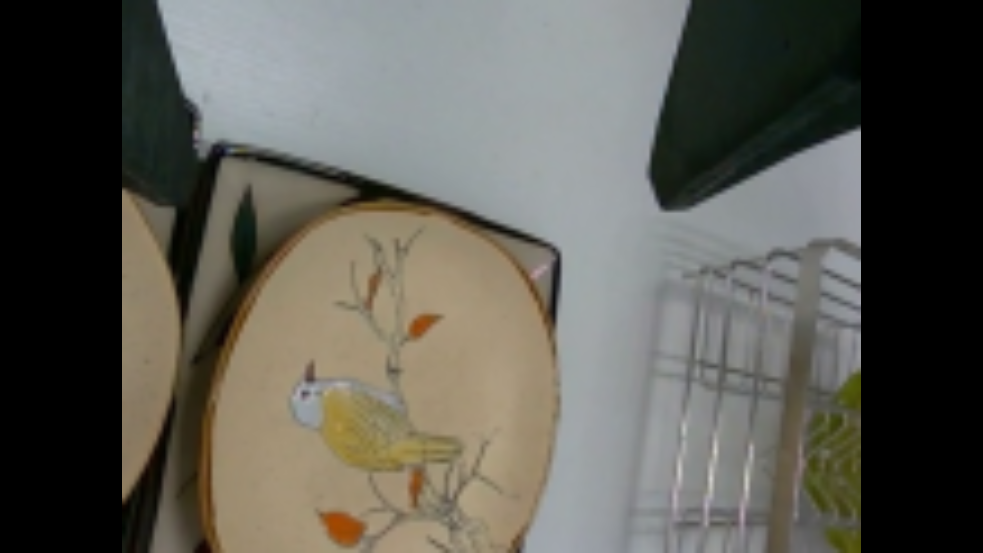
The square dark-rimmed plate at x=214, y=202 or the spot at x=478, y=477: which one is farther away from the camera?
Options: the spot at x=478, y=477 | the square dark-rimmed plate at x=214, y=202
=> the spot at x=478, y=477
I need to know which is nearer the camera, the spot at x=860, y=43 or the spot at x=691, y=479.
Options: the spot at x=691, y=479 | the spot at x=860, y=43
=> the spot at x=860, y=43
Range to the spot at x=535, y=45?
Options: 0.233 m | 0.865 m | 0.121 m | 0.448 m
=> 0.448 m
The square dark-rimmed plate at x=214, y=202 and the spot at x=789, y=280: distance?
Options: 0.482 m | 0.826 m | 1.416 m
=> 0.482 m
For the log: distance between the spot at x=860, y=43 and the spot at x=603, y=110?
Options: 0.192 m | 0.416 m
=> 0.416 m
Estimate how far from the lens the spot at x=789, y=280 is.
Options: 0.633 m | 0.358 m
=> 0.633 m
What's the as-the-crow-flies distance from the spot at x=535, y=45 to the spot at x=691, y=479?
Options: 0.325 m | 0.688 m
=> 0.325 m
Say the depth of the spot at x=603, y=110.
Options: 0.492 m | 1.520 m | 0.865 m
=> 0.492 m
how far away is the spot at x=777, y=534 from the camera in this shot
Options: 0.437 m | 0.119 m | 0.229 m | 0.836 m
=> 0.437 m
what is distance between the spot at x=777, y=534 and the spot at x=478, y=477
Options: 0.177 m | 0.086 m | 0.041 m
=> 0.177 m
